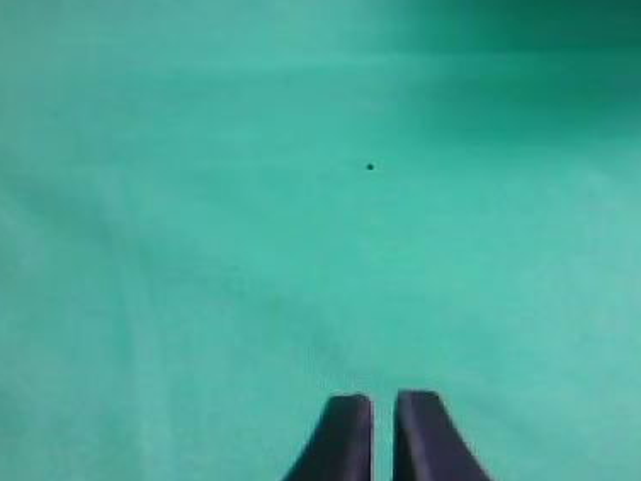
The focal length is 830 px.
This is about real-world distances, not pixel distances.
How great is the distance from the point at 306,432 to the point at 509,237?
0.12 m

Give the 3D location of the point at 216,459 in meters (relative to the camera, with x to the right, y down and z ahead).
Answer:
(-0.033, 0.071, 0.272)

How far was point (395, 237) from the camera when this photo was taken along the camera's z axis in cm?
34.5

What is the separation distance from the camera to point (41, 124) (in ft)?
1.47

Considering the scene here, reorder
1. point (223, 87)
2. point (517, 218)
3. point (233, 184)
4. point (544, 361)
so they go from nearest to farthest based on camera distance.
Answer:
1. point (544, 361)
2. point (517, 218)
3. point (233, 184)
4. point (223, 87)

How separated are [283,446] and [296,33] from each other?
0.29 m

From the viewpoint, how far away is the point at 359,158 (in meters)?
0.39

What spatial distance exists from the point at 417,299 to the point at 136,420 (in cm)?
10.9

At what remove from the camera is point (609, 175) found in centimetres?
35.6

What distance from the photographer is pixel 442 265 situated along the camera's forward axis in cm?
32.8

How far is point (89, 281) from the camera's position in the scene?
347 millimetres

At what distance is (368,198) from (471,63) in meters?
0.12

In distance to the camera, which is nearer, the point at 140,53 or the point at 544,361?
the point at 544,361

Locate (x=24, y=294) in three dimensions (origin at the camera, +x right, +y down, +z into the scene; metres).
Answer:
(-0.118, 0.022, 0.346)

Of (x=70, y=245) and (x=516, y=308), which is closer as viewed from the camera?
(x=516, y=308)

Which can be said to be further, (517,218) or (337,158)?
(337,158)

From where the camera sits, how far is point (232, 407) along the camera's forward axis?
288 millimetres

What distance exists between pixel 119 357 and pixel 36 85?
0.23 meters

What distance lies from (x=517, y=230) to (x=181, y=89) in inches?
8.45

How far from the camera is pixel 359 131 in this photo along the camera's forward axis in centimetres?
40.9

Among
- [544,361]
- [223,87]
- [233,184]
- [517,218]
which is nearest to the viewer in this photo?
[544,361]

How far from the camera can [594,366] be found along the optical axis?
0.28m

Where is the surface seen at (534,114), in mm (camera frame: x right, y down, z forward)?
(104, -61, 400)
